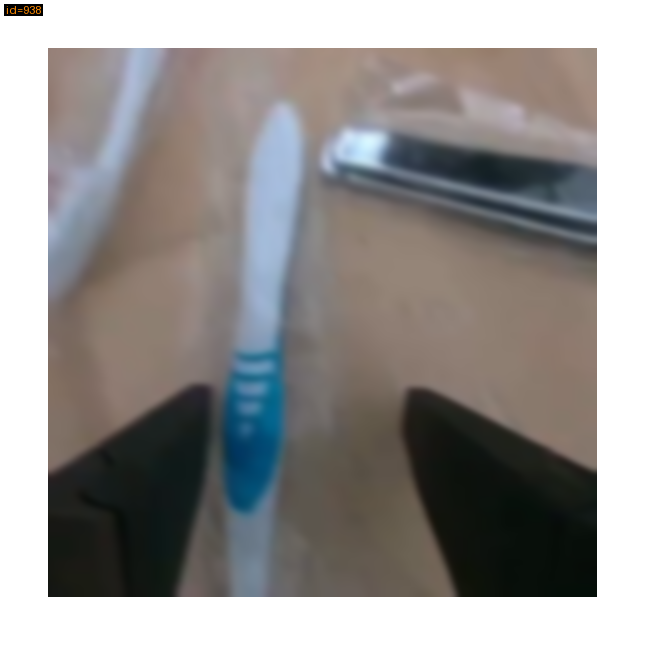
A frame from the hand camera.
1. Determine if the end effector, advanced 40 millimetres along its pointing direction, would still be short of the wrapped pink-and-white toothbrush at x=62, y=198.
no
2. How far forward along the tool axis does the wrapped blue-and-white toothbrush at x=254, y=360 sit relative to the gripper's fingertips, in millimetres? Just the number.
6
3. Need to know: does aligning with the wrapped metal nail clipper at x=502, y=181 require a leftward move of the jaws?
no
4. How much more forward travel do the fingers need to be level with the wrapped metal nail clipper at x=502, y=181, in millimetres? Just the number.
24
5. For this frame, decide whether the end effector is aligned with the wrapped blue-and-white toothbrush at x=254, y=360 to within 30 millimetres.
yes
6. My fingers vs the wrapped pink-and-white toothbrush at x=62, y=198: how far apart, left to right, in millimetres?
59 to the left
